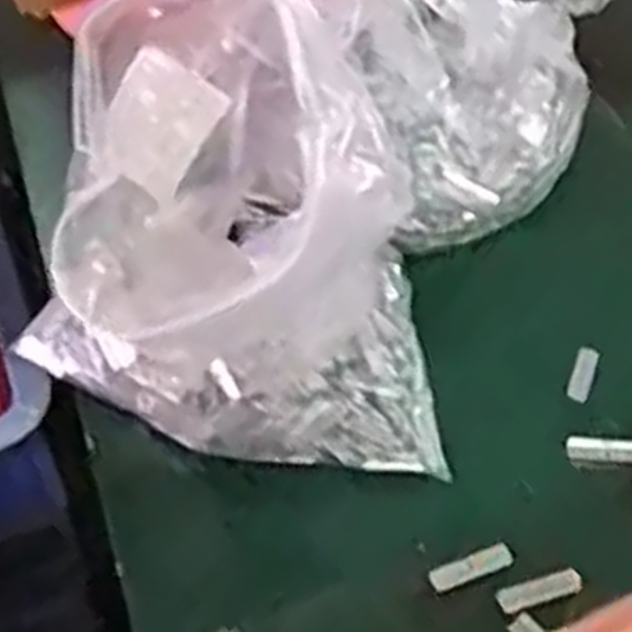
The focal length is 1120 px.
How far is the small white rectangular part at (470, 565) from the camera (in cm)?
42.0
